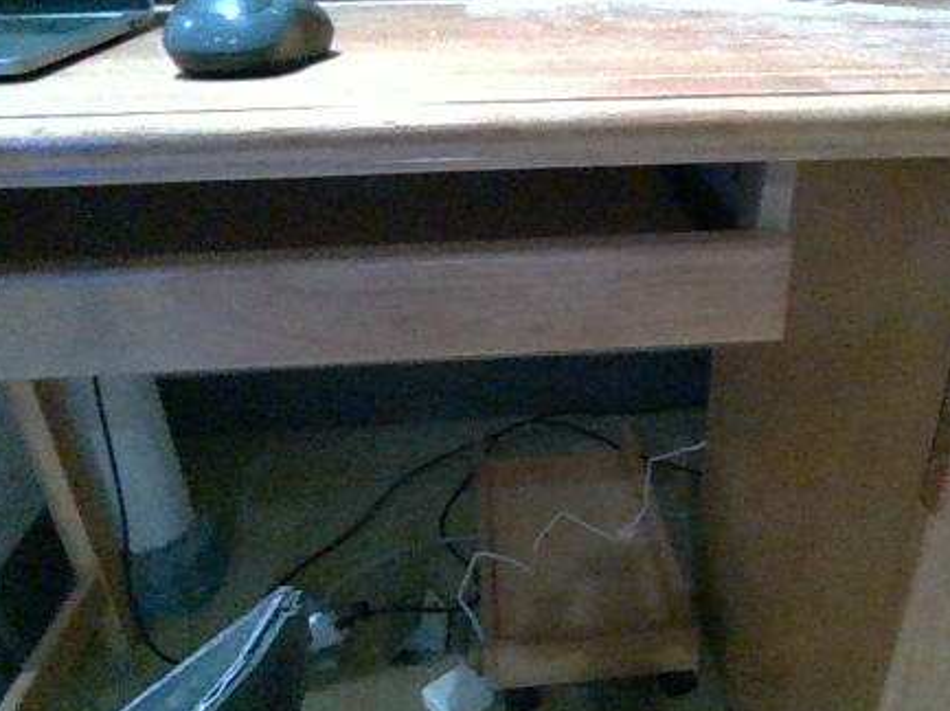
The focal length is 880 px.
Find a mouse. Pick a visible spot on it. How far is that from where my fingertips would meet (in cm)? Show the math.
Where the fingertips would meet: at (654, 624), depth ≈ 10.0 cm
Mouse: at (238, 27), depth ≈ 37.8 cm
Forward = object depth - fingertip depth = 37.8 - 10.0 = 27.8 cm
Right of the fingertips ≈ -16.0 cm
Down from the fingertips ≈ -19.7 cm
Straight-line distance = √(forward² + right² + down²) = √(27.8² + (-16.0)² + (-19.7)²) = 37.6 cm
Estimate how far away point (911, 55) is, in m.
0.428
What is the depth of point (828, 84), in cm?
36.8
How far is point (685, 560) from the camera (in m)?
1.238
